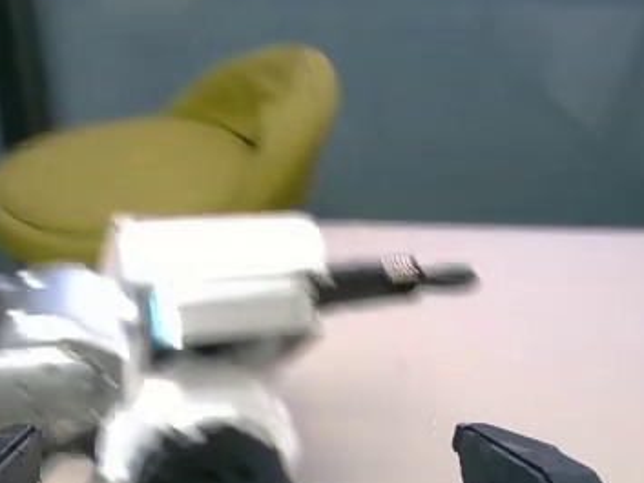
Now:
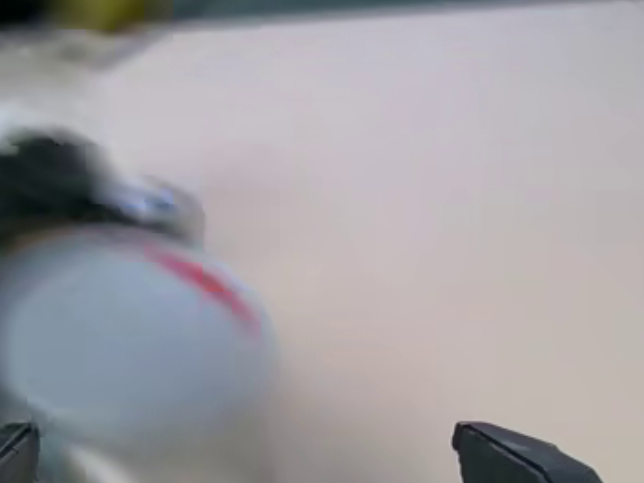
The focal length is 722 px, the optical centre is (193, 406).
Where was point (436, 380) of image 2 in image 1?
out of view
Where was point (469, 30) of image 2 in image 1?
[628, 266]
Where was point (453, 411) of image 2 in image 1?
out of view
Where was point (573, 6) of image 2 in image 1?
out of view
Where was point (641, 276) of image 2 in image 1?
out of view
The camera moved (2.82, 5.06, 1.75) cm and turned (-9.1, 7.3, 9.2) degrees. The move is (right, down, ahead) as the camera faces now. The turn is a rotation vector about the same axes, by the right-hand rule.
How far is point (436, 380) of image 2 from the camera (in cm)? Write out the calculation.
Match in image 1: out of view, so can't triangulate
Depth ≈ 33.6 cm
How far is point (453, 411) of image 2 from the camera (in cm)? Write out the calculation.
Match in image 1: out of view, so can't triangulate
Depth ≈ 32.3 cm
